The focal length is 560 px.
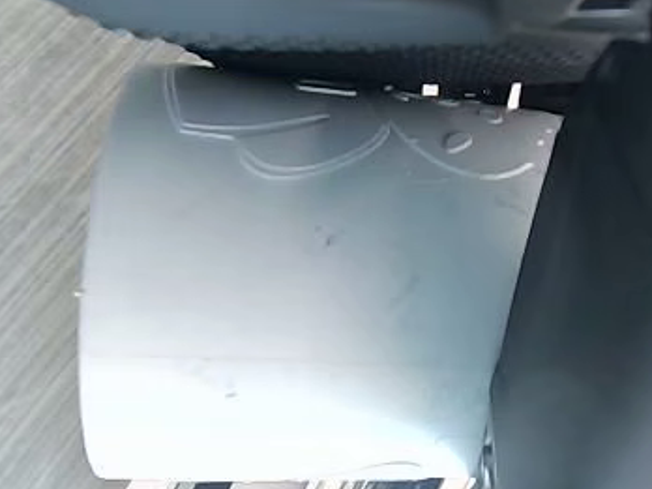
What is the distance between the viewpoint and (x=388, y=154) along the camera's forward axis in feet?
0.280

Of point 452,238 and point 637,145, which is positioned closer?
point 637,145

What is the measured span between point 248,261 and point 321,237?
0.036ft

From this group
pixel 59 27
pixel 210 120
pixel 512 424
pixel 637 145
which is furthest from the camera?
pixel 59 27

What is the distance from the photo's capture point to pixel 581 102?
57 millimetres

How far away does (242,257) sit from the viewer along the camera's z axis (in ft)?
0.271

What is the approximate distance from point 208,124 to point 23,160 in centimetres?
93.8

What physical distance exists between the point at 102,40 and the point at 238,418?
37.84 inches

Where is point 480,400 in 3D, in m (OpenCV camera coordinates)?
(0.023, 0.023, 0.079)

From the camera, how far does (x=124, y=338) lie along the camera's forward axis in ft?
0.272

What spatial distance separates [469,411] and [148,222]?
5.4cm

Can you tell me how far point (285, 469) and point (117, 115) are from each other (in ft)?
0.198

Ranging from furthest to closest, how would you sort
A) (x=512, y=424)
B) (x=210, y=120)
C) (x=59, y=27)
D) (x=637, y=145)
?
(x=59, y=27) > (x=210, y=120) > (x=512, y=424) > (x=637, y=145)

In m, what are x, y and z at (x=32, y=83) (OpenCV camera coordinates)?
(-0.411, -0.230, 0.872)

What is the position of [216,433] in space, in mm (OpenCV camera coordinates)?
(-16, 28, 86)

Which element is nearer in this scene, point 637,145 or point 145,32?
point 637,145

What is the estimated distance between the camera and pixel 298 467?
0.090m

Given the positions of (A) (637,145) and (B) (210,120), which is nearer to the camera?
(A) (637,145)

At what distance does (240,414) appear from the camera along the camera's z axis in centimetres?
8.4

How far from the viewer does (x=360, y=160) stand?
0.280ft

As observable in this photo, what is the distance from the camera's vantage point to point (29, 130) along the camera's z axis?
2.949ft

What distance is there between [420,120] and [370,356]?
3.8cm

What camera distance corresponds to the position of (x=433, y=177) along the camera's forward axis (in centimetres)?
8.4
